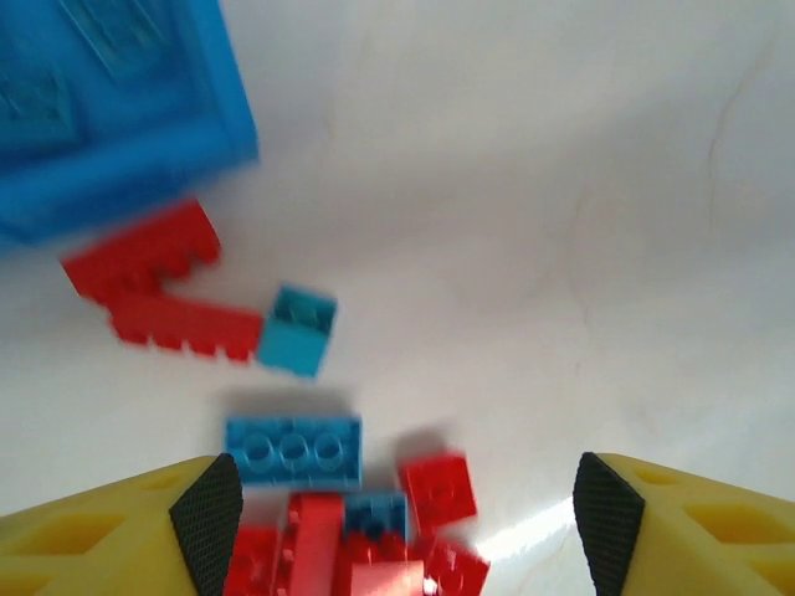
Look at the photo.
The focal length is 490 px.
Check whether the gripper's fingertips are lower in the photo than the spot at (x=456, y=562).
No
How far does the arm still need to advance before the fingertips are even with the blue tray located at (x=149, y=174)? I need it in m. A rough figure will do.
Approximately 0.14 m
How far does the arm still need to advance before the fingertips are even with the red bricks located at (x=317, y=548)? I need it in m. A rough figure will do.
Approximately 0.07 m
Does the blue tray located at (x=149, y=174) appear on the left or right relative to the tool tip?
Left
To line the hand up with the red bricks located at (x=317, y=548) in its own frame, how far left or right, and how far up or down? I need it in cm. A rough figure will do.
4 cm to the left / 12 cm down
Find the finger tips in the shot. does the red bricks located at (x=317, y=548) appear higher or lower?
Lower
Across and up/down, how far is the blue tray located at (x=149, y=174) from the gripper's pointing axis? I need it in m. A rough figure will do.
0.11 m to the left / 0.03 m up
